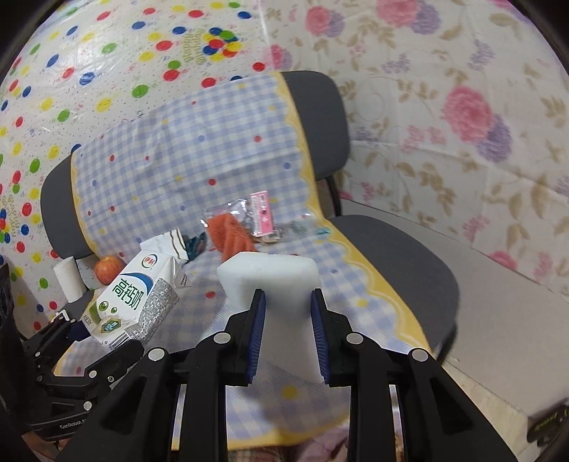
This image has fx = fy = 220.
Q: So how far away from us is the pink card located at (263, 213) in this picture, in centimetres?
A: Approx. 43.7 centimetres
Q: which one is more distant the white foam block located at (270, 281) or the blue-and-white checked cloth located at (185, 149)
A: The blue-and-white checked cloth
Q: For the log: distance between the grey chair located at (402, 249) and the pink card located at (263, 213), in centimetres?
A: Approx. 26.9 centimetres
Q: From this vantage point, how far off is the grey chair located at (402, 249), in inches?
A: Approx. 12.1 inches
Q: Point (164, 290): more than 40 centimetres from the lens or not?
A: No
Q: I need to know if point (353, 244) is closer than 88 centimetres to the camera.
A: Yes
